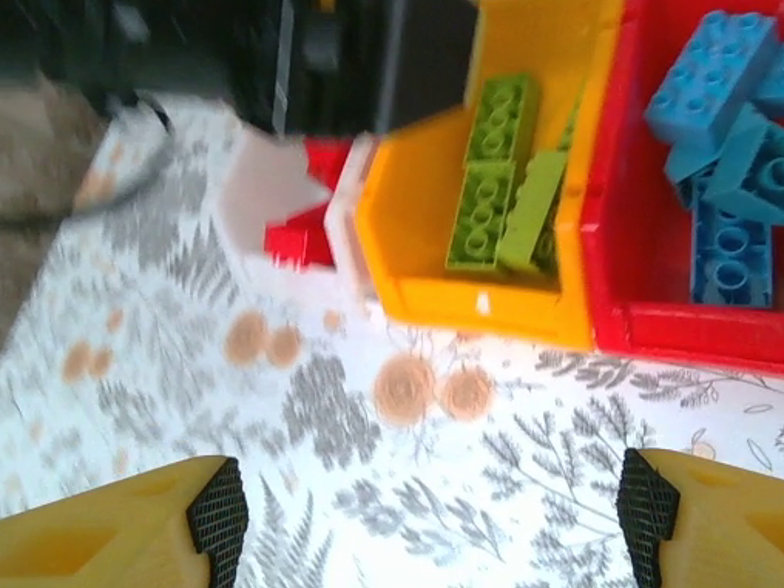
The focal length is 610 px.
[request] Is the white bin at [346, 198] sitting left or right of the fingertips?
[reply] Left.
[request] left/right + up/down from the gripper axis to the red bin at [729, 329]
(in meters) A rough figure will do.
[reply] 0.12 m right; 0.05 m down.
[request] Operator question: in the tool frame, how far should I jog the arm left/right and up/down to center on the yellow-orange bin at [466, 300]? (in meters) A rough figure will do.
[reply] 0.02 m right; 0.08 m down.
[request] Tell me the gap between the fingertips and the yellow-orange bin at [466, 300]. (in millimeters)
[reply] Around 212 mm.
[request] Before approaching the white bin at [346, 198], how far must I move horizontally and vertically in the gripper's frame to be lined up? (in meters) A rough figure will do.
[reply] 0.04 m left; 0.04 m down.
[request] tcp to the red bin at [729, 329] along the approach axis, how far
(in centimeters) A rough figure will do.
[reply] Around 13 cm.
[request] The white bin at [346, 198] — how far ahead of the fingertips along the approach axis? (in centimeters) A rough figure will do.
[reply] Around 24 cm.
